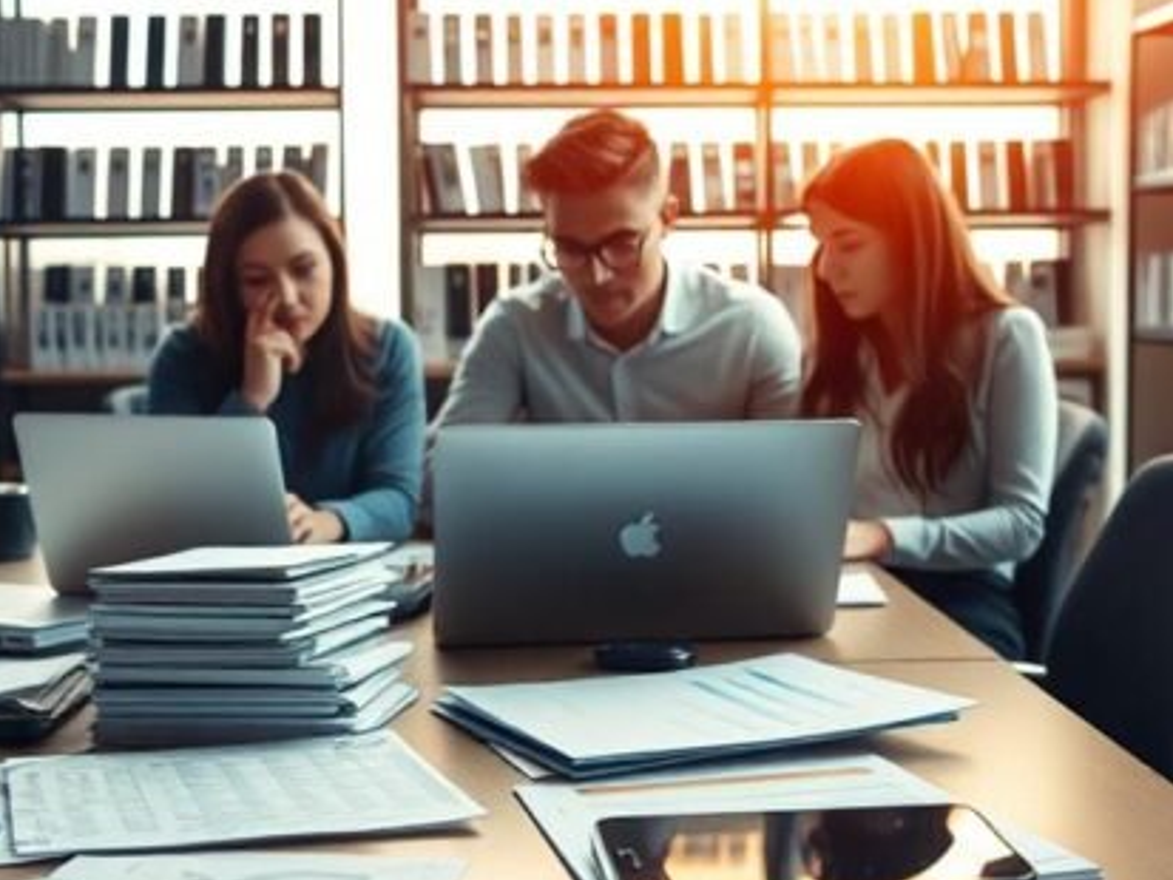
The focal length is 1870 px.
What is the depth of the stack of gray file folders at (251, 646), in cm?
130.3
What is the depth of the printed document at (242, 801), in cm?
113.6
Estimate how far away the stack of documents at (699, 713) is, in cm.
131.7
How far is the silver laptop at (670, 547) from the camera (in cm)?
162.1
